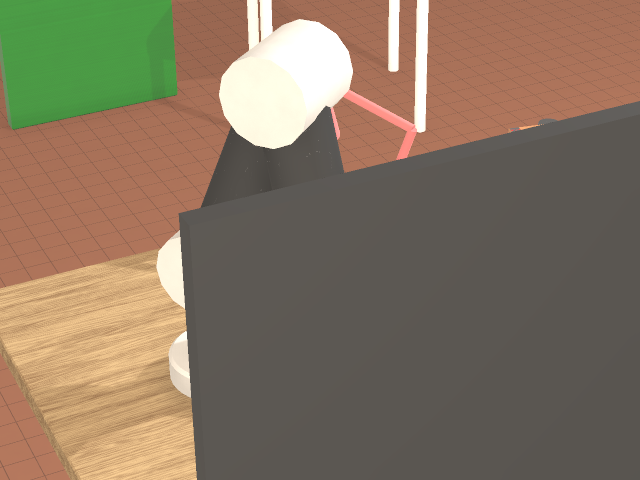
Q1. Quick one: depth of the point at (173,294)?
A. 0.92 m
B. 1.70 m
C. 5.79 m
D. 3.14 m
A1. B.

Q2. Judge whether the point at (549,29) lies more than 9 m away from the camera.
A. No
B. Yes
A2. A.

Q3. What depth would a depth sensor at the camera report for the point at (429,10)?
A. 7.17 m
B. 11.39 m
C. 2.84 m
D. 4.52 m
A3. D.

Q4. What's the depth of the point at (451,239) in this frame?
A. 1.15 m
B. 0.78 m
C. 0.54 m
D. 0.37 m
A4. A.

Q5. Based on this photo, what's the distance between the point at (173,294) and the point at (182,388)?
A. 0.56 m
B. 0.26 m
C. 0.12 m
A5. C.

